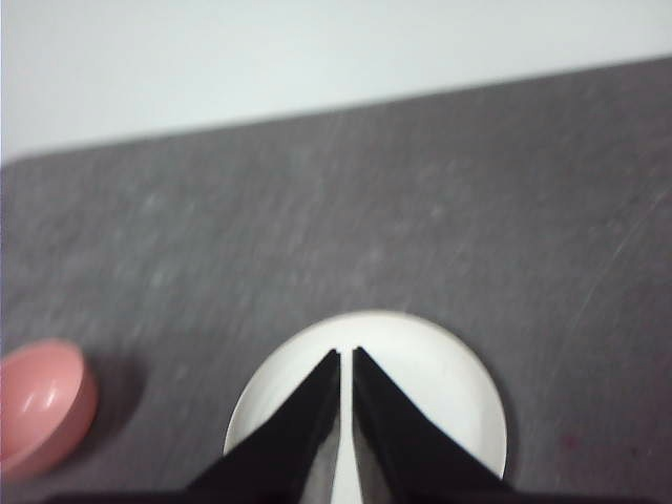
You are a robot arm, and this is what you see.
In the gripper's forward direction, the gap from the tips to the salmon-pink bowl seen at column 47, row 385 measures 0.25 m.
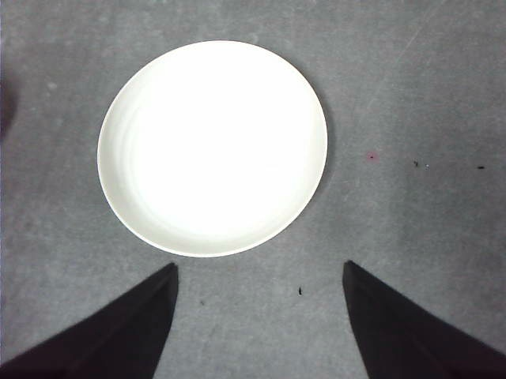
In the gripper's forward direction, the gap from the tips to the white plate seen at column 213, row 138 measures 0.23 m.
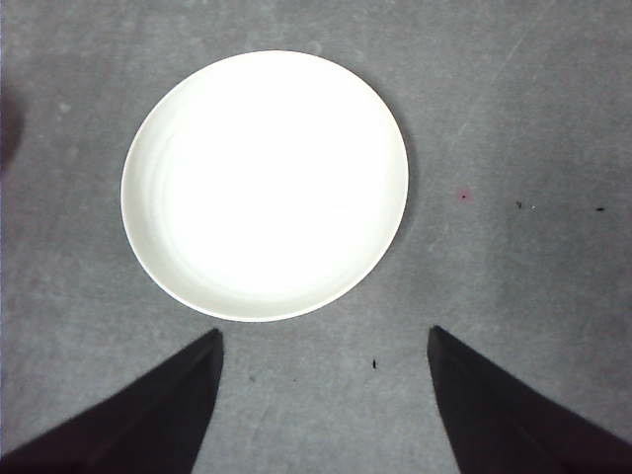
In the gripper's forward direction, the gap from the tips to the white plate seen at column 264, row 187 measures 0.22 m.
